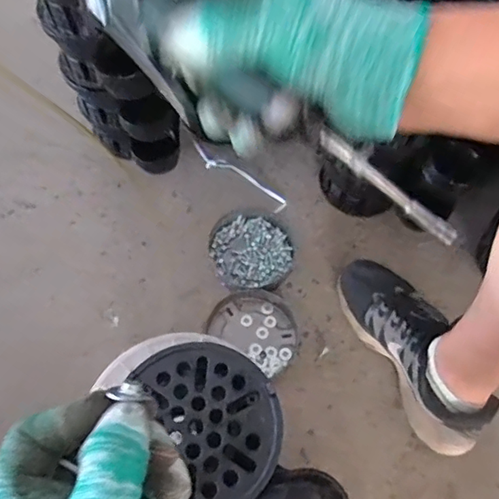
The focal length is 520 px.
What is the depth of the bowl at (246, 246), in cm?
81.8
